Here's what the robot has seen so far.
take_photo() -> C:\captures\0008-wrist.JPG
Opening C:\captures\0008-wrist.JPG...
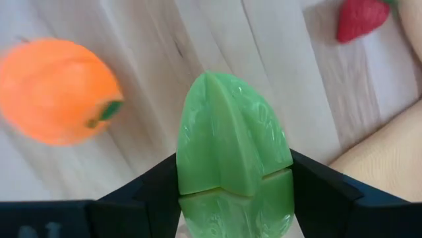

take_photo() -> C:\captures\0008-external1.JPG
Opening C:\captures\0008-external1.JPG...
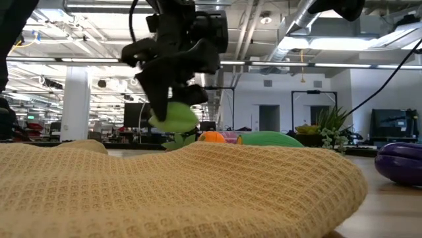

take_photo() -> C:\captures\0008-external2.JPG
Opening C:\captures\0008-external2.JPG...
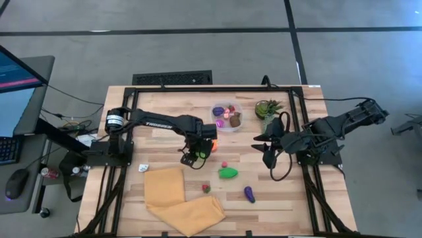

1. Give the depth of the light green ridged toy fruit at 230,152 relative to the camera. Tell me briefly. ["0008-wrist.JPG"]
About 82 millimeters.
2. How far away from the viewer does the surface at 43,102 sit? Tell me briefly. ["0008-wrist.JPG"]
It's roughly 93 millimeters from the lens.
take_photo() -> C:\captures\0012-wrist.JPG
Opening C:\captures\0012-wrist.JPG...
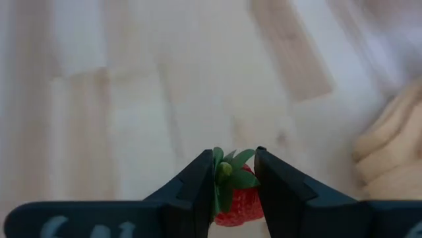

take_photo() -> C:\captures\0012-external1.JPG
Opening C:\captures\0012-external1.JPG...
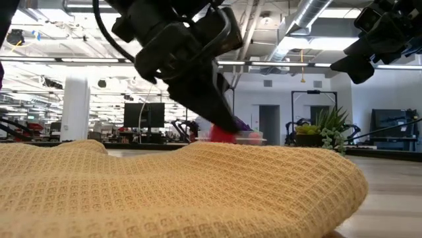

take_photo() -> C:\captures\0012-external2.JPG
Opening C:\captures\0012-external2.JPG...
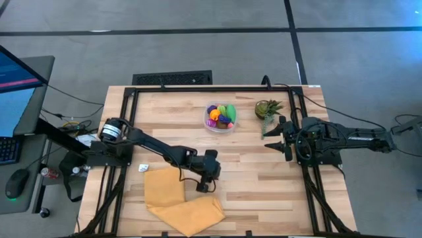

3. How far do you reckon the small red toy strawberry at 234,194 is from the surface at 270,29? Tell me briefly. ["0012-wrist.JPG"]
It comes to 154 millimeters.
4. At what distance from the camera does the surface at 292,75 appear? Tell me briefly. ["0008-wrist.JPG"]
Looks like 167 millimeters.
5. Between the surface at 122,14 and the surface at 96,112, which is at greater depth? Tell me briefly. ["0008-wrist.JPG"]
The surface at 122,14 is deeper.
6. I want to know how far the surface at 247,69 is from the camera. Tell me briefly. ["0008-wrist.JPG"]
Looks like 159 millimeters.
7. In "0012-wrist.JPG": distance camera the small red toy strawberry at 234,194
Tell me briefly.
It's roughly 96 millimeters from the lens.
